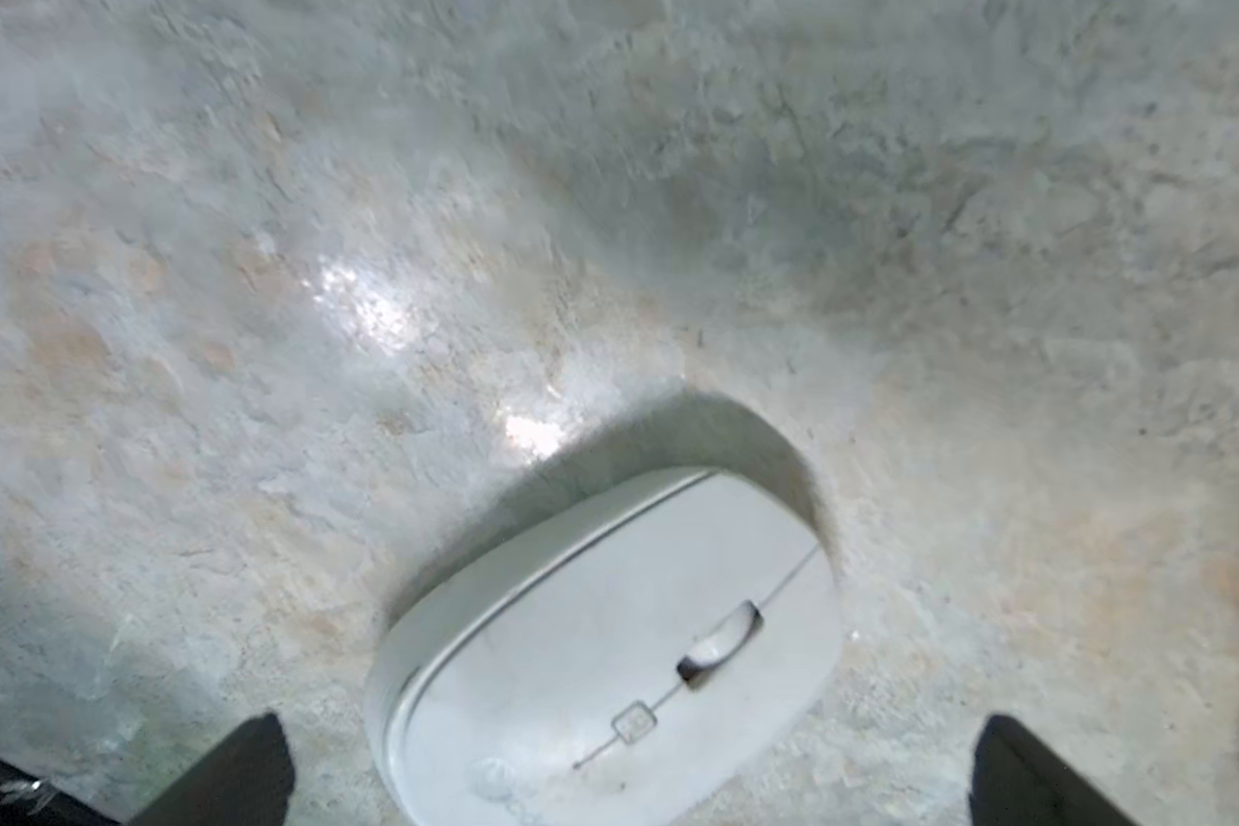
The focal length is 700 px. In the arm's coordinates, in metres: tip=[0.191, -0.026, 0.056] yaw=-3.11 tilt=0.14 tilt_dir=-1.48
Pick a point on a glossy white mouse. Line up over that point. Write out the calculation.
Glossy white mouse: at (607, 664)
Where the gripper would land: (627, 611)
Error right in the picture ≈ -0.003 m
Error up in the picture ≈ -0.009 m
Picture right, in the arm's axes = (cos(yaw), sin(yaw)) = (cos(-3.11), sin(-3.11)) = (-1.000, -0.032)
Picture up, in the arm's axes = (-sin(yaw), cos(yaw)) = (0.032, -1.000)
Move = error right × picture right + error up × picture up = -0.003 × (-1.000, -0.032) + (-0.009) × (0.032, -1.000) = (0.003, 0.009) m
Target = tip + move = (0.191, -0.026) + (0.003, 0.009) = (0.194, -0.017) m
Distance to move = √(0.003² + 0.009²) = 0.009 m
Already lined up (within 0.02 m)? 0.009 < 0.02, so yes
